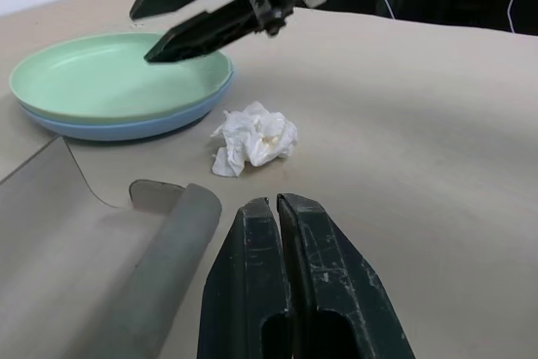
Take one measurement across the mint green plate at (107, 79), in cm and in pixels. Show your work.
True span ≈ 18.2 cm
Endpoints: (12, 90), (231, 66)
Apparent span = √((231 - 12)² + (90 - 66)²) = 220 px
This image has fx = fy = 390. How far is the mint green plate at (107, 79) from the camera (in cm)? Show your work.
Depth = focal length × true span / apparent span = 390 × 18.2 / 220 = 32.3 cm
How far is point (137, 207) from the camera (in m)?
0.231
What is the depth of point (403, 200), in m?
0.236
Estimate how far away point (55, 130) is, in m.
0.288
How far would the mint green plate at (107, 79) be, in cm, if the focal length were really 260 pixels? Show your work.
Depth = focal length × true span / apparent span = 260 × 18.2 / 220 = 21.5 cm
